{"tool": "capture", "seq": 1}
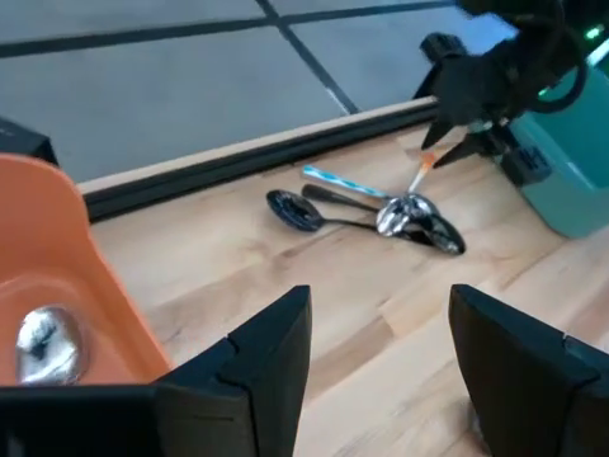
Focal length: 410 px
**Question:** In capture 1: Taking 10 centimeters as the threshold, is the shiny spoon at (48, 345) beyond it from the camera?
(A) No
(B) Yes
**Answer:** (B)

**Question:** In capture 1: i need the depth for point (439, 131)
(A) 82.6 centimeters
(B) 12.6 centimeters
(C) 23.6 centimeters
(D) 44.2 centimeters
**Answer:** (D)

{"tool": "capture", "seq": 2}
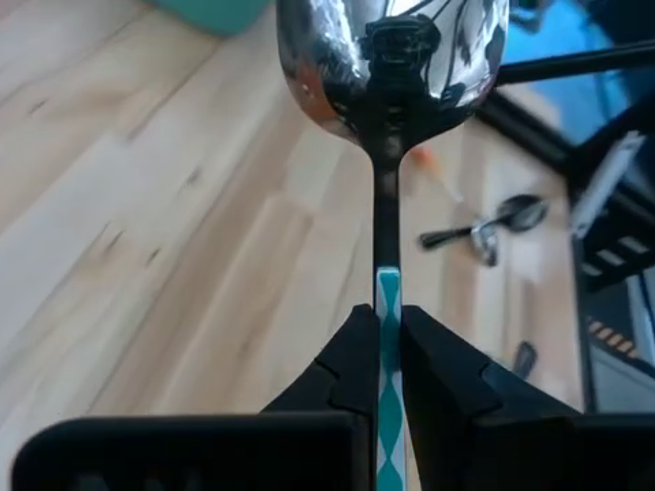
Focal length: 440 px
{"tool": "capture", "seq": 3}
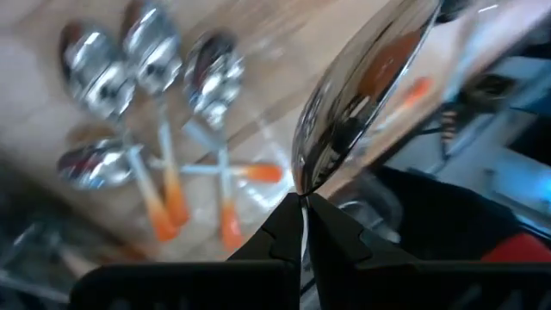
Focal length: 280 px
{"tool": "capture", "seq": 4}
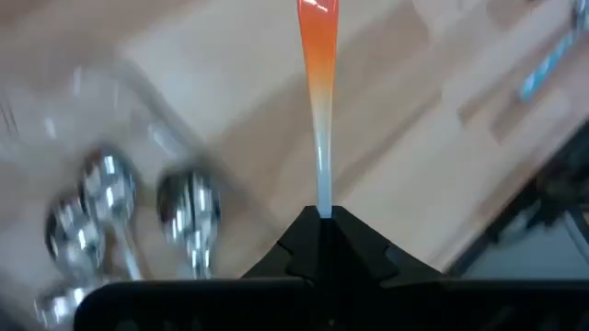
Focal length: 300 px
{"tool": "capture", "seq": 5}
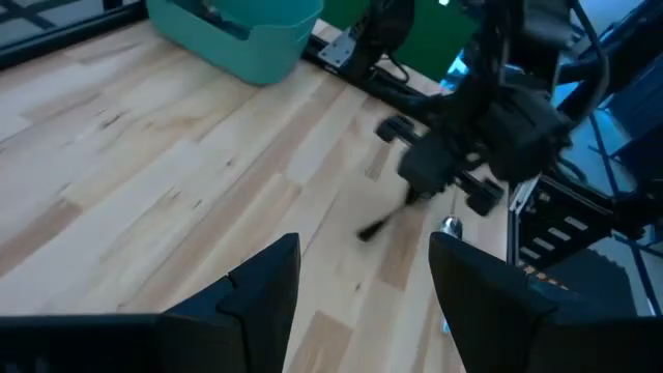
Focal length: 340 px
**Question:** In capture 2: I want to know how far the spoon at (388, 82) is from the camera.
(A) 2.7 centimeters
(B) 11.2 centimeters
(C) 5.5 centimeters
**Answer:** (B)

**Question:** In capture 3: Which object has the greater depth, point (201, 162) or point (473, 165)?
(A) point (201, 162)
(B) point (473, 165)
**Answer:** (B)

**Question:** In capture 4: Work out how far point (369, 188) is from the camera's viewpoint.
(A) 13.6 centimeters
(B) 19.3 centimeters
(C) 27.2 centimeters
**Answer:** (C)

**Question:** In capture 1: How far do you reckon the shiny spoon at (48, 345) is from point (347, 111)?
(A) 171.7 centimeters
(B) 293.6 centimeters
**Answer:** (A)

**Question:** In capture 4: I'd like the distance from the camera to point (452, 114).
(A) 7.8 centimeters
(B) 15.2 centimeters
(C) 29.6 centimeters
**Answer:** (C)

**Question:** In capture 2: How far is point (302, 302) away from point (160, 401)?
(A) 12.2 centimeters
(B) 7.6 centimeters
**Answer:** (A)

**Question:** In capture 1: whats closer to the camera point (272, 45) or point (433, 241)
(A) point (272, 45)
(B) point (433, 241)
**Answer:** (B)

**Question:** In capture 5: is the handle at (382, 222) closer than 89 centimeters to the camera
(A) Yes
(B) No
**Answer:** (A)

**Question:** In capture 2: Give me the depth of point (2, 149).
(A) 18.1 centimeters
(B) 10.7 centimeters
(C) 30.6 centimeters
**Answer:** (C)

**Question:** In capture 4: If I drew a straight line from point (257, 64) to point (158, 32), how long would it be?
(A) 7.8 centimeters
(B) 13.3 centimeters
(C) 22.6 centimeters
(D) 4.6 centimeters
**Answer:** (A)

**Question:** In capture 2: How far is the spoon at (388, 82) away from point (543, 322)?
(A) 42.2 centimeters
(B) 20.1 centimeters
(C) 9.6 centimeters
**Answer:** (A)

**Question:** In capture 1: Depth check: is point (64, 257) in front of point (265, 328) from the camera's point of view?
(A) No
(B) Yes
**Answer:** (A)

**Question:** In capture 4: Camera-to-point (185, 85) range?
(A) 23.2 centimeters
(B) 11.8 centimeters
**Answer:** (A)

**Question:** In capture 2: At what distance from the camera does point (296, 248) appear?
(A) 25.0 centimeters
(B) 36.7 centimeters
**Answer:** (B)

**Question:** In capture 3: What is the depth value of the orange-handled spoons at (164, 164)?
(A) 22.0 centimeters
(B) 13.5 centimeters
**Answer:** (A)

